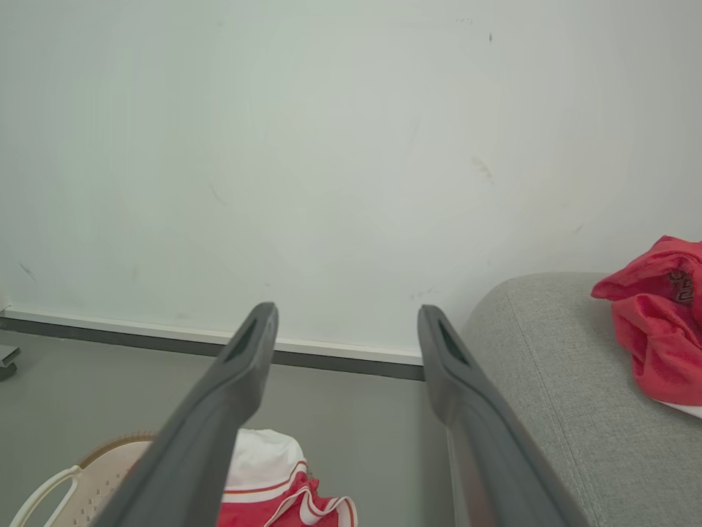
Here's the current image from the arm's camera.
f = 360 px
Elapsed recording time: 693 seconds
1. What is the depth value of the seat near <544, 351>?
approximately 33.0 cm
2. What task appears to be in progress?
Apparently collecting clothes into a laundry basket.
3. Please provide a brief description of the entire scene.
Two dark grey gripper fingers extend into an indoor space with a pale, lightly marked wall and a grey floor. A piece of grey upholstered furniture with red fabric on it stands on the right. At the lower left, a light-coloured basket is partly visible beside red and white fabric.
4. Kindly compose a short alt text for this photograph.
A gripper's view of red garments, a light basket and grey upholstered furniture against a pale wall.
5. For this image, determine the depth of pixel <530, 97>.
approximately 48.5 cm
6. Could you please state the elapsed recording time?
The elapsed recording time is 693 seconds.
